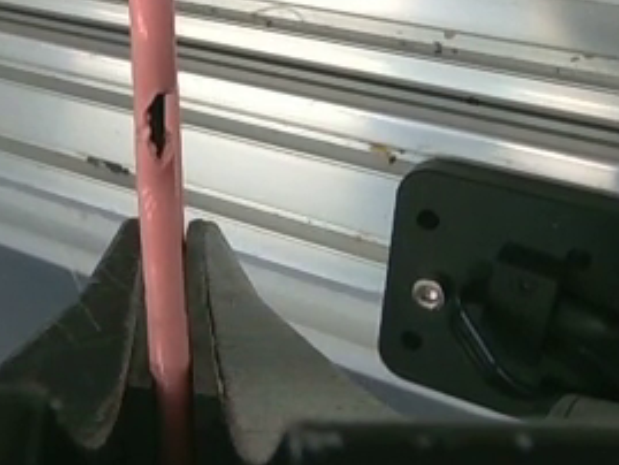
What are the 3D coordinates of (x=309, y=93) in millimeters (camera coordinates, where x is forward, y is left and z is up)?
(275, 0, 42)

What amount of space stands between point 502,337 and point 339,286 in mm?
52

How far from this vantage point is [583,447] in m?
0.04

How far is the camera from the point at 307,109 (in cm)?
27.6

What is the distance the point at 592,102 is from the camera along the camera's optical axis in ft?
0.81

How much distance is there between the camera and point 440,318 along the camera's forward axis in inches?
10.88

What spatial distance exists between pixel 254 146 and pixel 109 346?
0.20m

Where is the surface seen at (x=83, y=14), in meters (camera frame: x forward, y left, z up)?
(0.302, 0.078, 0.075)

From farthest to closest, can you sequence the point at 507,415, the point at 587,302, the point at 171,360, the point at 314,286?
the point at 314,286 → the point at 587,302 → the point at 171,360 → the point at 507,415

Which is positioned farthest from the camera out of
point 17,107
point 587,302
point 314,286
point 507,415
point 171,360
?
point 17,107

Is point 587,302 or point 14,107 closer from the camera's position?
point 587,302

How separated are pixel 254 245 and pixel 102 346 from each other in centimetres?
21.2

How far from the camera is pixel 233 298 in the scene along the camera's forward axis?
10.7 cm

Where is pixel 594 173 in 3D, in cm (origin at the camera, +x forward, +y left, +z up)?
(25.0, -7.4, 1.6)

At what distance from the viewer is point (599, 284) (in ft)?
0.83

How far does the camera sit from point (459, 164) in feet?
0.86

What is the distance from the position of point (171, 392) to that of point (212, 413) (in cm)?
1.4

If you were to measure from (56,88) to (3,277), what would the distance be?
3.58 inches

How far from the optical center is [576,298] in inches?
10.13

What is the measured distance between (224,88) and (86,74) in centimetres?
5.5

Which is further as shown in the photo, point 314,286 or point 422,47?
point 314,286

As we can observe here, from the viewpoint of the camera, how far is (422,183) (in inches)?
10.23
